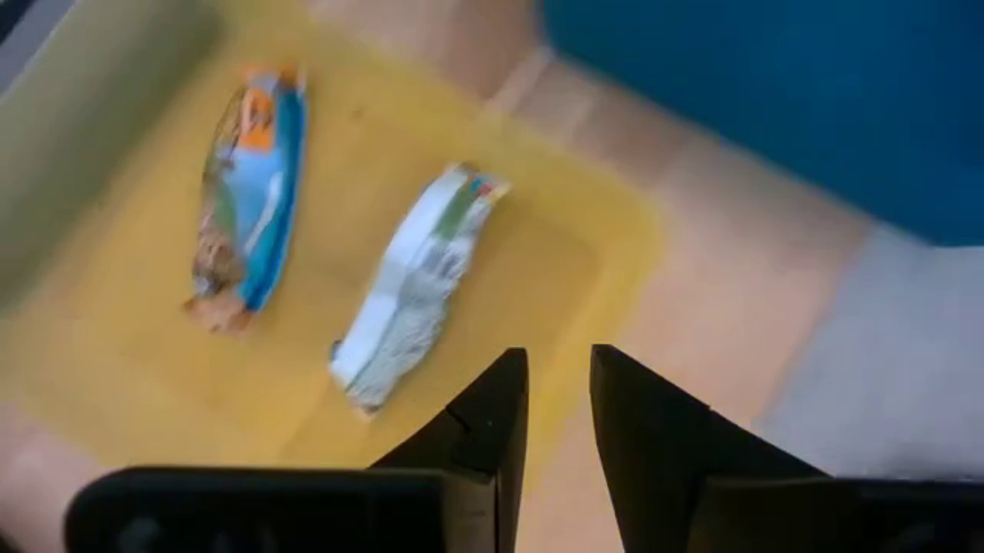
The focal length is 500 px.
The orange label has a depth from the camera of 0.252 m.
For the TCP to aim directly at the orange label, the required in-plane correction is 0.133 m to the left and 0.056 m up.
